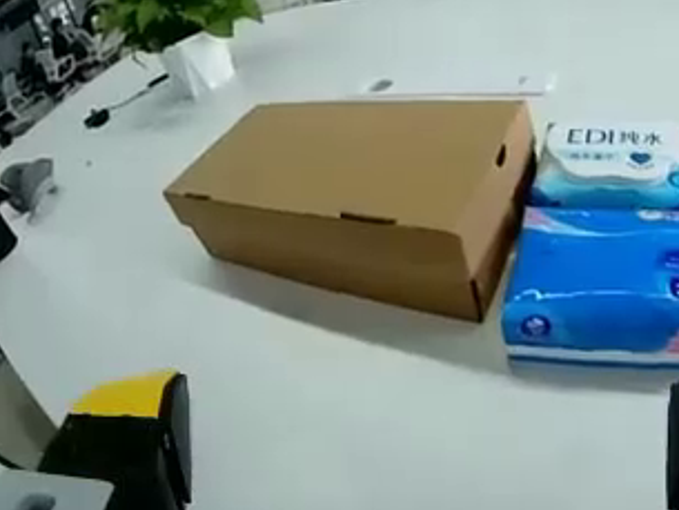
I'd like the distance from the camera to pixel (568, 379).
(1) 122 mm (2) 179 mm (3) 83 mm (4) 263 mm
(4)
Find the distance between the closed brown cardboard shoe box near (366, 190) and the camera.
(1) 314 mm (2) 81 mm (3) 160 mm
(1)
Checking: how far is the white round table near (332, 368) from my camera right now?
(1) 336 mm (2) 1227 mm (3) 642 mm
(1)
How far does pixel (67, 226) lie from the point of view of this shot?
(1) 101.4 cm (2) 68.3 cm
(2)
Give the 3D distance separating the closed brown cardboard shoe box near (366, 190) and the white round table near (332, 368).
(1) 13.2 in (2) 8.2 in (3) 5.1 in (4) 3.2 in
(3)
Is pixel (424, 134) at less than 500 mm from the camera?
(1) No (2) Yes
(2)
